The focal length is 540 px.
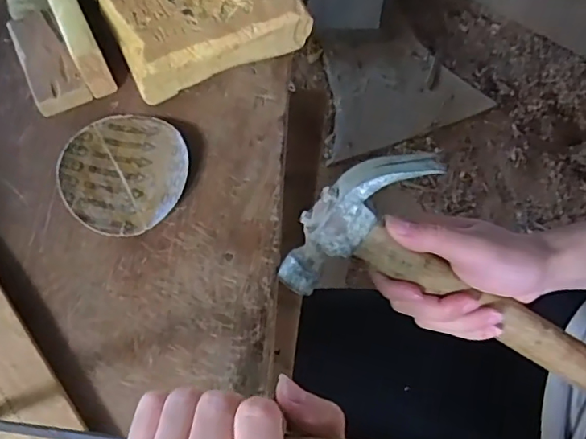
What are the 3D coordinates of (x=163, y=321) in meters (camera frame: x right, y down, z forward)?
(-0.084, 0.066, 0.346)

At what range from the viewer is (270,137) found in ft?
1.307

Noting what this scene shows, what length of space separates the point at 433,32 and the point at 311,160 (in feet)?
3.210

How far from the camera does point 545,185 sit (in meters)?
1.196

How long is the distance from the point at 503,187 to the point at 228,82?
3.084 ft

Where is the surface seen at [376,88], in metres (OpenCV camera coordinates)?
(0.193, -0.303, 1.261)

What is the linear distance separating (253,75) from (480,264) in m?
0.217

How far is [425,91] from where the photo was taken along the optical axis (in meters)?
1.255

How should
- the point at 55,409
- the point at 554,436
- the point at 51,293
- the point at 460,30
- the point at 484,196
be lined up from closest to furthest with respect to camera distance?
the point at 55,409, the point at 51,293, the point at 554,436, the point at 484,196, the point at 460,30

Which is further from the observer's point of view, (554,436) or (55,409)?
(554,436)

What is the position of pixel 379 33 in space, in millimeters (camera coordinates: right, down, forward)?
(206, -444, 1296)

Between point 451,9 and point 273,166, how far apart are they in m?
1.150

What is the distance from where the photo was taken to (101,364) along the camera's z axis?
1.098ft

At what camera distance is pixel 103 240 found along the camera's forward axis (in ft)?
1.191

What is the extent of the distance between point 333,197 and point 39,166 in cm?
21.4

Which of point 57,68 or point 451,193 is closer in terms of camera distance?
point 57,68

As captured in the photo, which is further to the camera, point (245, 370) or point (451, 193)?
point (451, 193)

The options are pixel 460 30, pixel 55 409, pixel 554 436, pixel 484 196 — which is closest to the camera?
pixel 55 409

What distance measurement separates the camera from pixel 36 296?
13.65 inches

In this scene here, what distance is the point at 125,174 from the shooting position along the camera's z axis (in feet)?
1.248

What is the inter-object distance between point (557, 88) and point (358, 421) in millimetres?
1043

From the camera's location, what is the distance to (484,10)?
4.416 ft

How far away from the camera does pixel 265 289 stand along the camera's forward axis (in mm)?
357
